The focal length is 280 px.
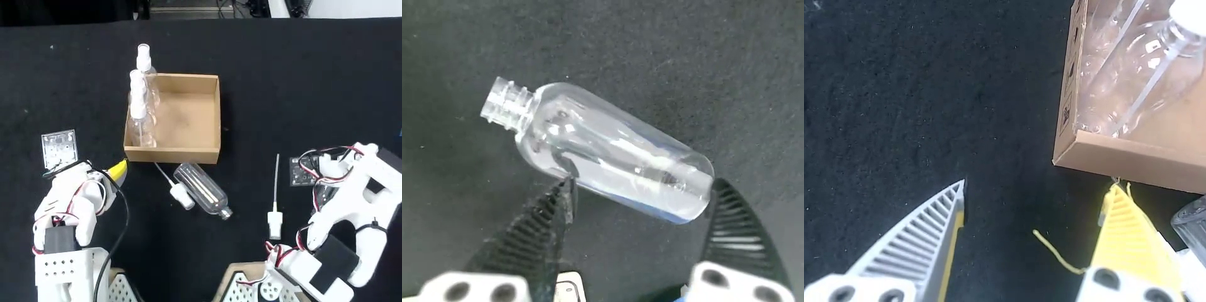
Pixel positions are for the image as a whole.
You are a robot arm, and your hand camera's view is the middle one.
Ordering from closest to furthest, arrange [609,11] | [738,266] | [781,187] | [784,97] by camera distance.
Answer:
[738,266] → [609,11] → [784,97] → [781,187]

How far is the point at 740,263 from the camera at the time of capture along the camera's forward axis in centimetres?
8.1

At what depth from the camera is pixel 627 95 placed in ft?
0.479

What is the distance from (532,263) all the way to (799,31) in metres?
0.159

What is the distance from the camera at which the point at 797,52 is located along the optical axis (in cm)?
14.6

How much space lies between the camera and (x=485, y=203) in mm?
173

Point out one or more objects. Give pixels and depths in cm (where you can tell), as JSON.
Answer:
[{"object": "black table", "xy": [715, 62], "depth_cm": 14.3}, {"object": "clear uncapped plastic bottle", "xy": [609, 157]}]

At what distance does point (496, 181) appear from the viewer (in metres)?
0.165

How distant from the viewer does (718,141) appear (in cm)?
17.3

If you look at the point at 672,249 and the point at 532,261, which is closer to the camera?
the point at 532,261

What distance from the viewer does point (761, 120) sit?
0.554ft

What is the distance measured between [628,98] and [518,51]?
58 mm

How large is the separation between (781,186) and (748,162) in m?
0.044

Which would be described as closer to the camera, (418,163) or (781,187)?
(418,163)

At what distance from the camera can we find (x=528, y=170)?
164mm

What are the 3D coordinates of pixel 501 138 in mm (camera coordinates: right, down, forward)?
(-51, -5, 149)

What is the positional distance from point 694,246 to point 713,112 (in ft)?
0.414

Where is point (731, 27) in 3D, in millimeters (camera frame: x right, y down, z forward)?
(62, -56, 134)
